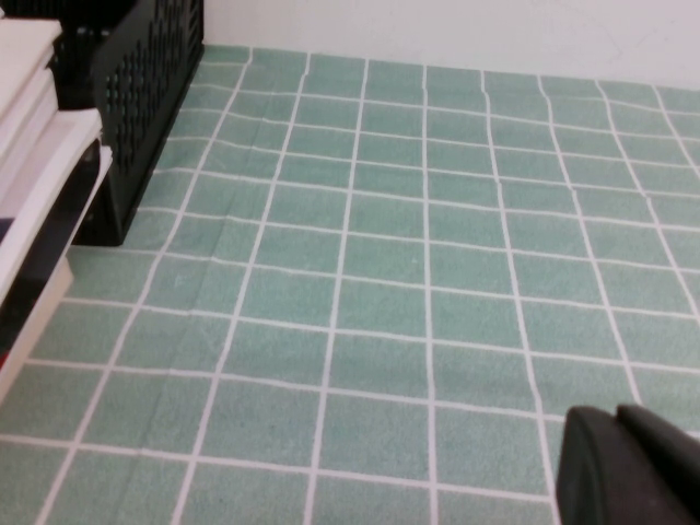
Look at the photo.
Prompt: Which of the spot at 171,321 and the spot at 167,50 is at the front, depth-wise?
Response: spot at 171,321

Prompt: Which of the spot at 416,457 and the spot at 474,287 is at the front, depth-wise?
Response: spot at 416,457

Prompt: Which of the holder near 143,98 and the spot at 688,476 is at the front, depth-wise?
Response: spot at 688,476

